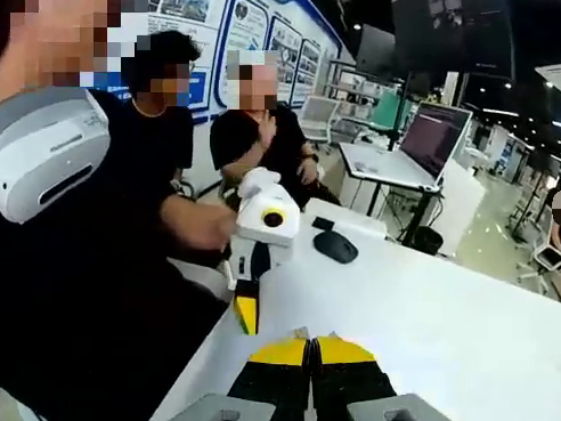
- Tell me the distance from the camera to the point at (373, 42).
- Depth: 3.8 feet.
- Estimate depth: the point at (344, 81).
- 16.6 feet from the camera.
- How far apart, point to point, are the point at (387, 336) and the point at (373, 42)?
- Roughly 5.2 feet.
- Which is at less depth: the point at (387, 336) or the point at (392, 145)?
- The nearer one is the point at (387, 336).
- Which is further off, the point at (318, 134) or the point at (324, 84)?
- It's the point at (324, 84).
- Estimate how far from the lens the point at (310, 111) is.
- I'd say 8.1 feet.
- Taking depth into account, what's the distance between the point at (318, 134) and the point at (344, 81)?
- Somewhere around 11.3 feet.
